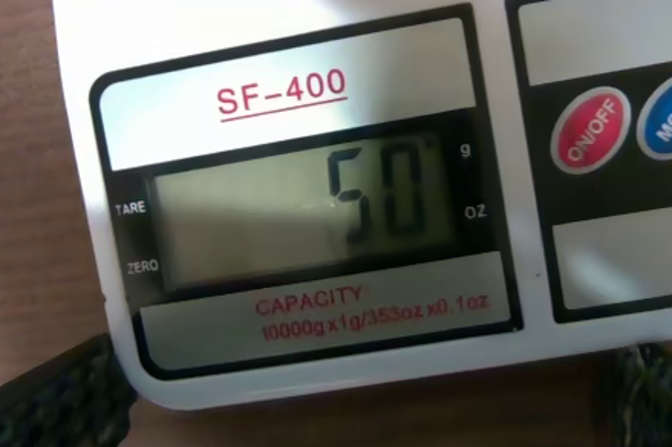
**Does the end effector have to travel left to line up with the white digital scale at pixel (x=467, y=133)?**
no

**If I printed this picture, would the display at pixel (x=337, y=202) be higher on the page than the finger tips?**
Yes.

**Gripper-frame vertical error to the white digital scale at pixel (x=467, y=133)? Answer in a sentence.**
The up/down offset of the white digital scale at pixel (x=467, y=133) from the tool axis, in the gripper's own frame, is 4.3 cm up.

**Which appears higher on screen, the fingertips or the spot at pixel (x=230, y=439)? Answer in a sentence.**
The fingertips are higher in the picture.

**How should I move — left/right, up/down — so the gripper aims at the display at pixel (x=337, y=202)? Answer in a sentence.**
In its own frame, the gripper should go toward the display at pixel (x=337, y=202) by 0.5 cm to the left and 3.2 cm up.

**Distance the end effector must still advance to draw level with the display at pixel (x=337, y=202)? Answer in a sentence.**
In the pointing direction, the distance still to close between the jaws and the display at pixel (x=337, y=202) is 0.6 cm.

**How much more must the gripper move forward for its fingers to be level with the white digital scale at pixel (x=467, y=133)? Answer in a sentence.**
In the pointing direction, the distance still to close between the jaws and the white digital scale at pixel (x=467, y=133) is 1.0 cm.

